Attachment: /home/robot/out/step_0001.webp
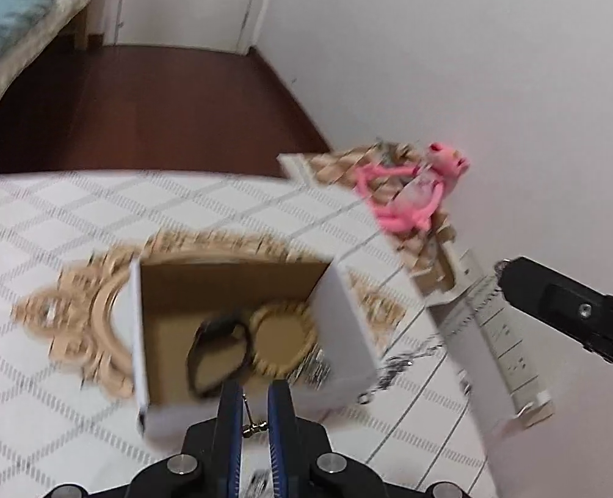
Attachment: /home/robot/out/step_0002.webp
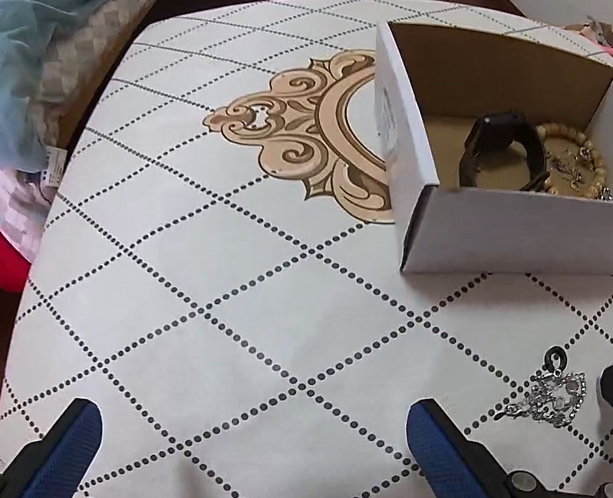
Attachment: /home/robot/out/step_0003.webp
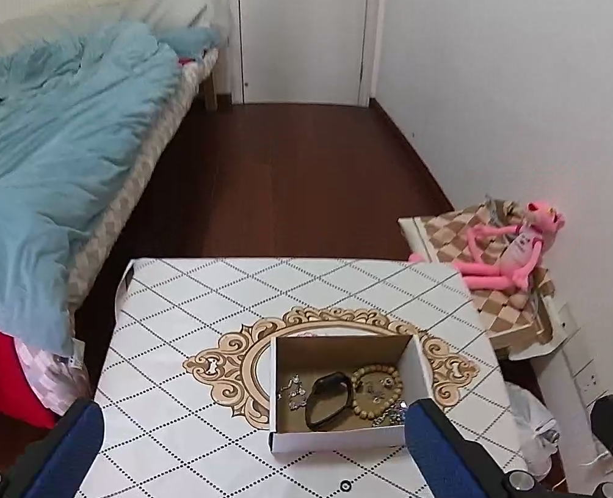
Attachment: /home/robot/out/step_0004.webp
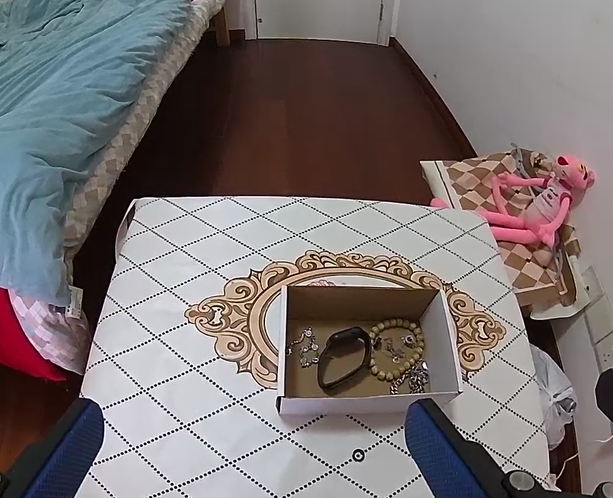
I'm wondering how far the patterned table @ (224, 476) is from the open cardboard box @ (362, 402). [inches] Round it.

6

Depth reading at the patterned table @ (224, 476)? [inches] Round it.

12

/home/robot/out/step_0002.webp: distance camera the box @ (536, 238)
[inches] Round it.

6

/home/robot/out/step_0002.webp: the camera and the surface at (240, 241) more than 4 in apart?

Yes.

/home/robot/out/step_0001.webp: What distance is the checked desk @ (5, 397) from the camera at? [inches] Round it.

8

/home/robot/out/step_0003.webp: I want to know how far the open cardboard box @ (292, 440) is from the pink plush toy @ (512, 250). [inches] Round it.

33

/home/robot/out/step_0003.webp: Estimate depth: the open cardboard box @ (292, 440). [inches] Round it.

14

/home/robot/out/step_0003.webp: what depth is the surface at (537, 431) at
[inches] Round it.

27

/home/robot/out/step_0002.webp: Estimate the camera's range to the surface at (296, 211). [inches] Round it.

8

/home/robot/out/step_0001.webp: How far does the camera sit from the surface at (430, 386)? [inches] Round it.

15

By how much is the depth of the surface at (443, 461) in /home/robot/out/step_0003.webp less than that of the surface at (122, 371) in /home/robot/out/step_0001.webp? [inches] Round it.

7

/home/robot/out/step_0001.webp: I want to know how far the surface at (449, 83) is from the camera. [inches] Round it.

36

